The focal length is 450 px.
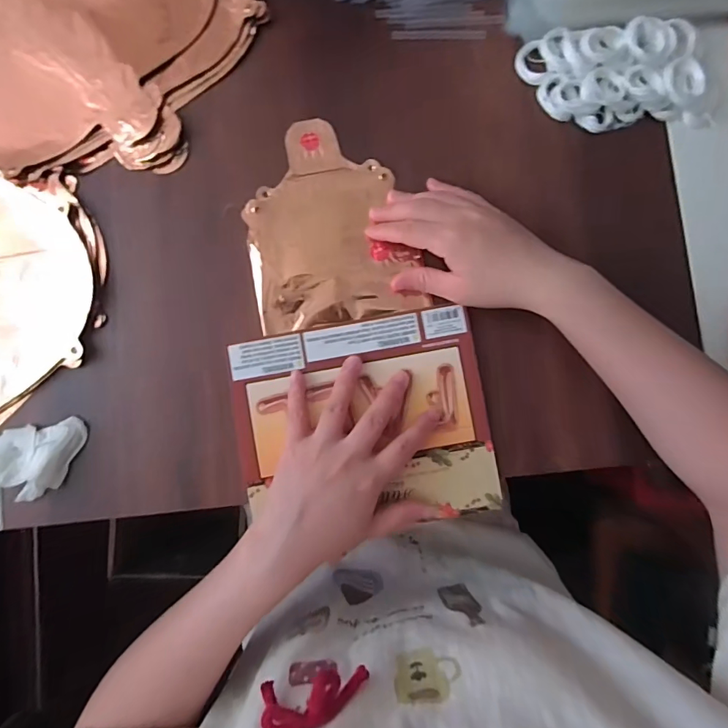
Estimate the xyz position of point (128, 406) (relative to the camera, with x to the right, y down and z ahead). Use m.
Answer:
(-0.188, 0.033, 0.348)

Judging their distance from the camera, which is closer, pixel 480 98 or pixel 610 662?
pixel 610 662

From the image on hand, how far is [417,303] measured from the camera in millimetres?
355

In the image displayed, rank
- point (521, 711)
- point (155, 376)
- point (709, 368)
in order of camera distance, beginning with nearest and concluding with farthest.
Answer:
point (521, 711), point (709, 368), point (155, 376)

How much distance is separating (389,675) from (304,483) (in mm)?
123

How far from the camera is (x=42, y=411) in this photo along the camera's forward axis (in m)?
0.344

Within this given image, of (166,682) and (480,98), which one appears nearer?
(166,682)

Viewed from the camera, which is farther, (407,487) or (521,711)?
(407,487)

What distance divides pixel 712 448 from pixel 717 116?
265mm

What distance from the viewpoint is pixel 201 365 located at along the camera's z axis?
0.350m

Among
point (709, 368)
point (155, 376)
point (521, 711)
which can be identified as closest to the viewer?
point (521, 711)

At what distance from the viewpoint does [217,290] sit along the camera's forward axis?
351 millimetres

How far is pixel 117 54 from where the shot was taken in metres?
0.344

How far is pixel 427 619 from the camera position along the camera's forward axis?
12.52 inches

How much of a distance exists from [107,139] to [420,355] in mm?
309

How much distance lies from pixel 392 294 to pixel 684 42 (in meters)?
0.297

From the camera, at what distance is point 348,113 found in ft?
1.190

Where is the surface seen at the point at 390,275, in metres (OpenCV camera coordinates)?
(0.021, -0.072, 0.356)

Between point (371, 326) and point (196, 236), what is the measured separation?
15.9cm

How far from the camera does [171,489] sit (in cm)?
34.6

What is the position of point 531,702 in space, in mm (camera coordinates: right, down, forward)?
(87, 178, 249)

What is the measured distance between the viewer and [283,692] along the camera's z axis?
0.899ft

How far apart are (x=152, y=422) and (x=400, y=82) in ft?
1.126
